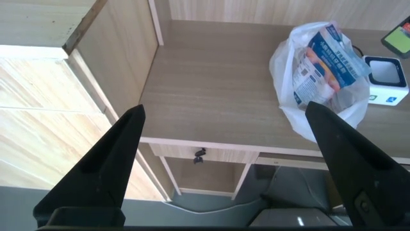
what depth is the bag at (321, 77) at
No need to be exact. It's 18 in away.
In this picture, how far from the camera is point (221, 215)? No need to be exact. Roughly 40 in.
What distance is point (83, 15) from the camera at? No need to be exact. Roughly 12 in.
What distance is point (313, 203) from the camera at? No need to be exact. Roughly 41 in from the viewpoint.
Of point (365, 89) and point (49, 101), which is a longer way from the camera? Point (365, 89) is the farther one.
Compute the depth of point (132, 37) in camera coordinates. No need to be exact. The depth is 18 in.
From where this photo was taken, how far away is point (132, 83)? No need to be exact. It's about 19 in away.
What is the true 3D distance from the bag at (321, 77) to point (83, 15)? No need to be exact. Around 18 in.
